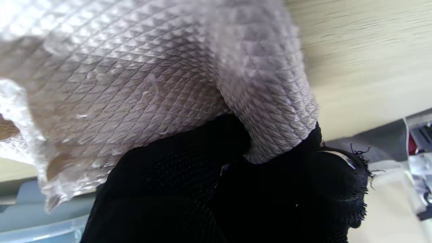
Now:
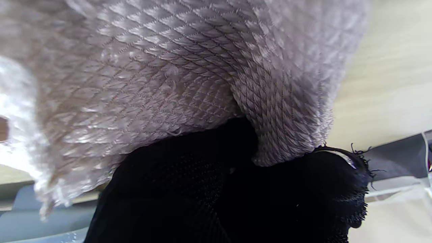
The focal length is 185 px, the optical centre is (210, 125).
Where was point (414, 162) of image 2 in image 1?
[395, 147]
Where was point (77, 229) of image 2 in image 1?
[75, 217]
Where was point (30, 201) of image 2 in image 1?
[32, 194]
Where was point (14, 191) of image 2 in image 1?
[16, 186]
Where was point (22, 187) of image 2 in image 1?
[23, 182]
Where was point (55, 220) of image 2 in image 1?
[55, 210]
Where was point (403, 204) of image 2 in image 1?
[383, 186]
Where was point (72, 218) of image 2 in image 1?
[70, 208]
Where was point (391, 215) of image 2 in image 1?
[373, 196]
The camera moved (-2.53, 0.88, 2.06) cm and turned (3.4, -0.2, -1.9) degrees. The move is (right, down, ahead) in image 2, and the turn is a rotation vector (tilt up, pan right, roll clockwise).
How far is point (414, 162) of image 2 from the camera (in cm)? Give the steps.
In image 1: (395, 147)
Lens distortion: too large to triangulate
Estimated depth ≈ 46.3 cm
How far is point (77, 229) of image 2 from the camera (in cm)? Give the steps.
In image 1: (75, 217)
Lens distortion: small
With the camera's turn undone = (75, 217) rotated by (-3.4, 0.2, 1.9) degrees = (69, 226)
Shift in x = 69 - 77 = -8 px, too small to triangulate
Estimated depth ≈ 19.2 cm
